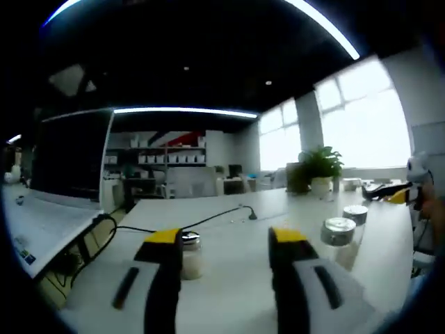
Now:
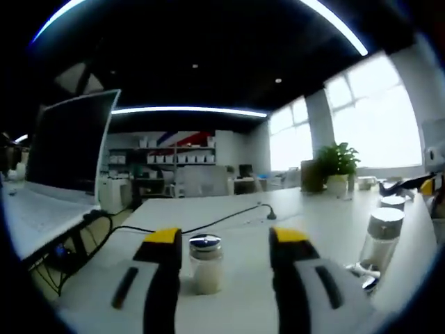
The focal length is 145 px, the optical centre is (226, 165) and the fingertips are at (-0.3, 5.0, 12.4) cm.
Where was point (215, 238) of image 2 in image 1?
[195, 235]
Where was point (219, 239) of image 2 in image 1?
[199, 235]
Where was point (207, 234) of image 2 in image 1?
[189, 231]
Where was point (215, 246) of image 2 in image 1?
[196, 241]
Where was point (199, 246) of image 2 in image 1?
[185, 240]
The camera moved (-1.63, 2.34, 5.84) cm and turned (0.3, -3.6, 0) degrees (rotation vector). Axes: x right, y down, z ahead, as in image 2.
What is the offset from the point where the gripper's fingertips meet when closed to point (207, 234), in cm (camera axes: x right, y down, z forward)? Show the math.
Same point in image 1: (189, 231)
Lens distortion: small
Without the rotation = (189, 231) rotated by (-0.3, 3.6, 0) degrees = (198, 231)
Parallax in x = 198 - 207 = -9 px, too small to triangulate
Depth: about 19.9 cm
Right of the camera: about -2.8 cm
Down from the camera: about 10.4 cm
From the fingertips = (right, down, depth) - fingertips = (-2.8, 10.4, 19.9) - (-0.3, 5.0, 12.4) = (-2.5, 5.4, 7.5) cm
Is that point where the fingertips would close? no
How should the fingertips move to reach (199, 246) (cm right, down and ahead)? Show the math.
Same point in image 1: (185, 240)
Lens distortion: too large to triangulate
Depth: about 16.2 cm
Right of the camera: about -3.3 cm
Down from the camera: about 10.4 cm
From the fingertips = (right, down, depth) - fingertips = (-3.3, 10.4, 16.2) - (-0.3, 5.0, 12.4) = (-3.0, 5.4, 3.8) cm
Is that point where the fingertips would close? no
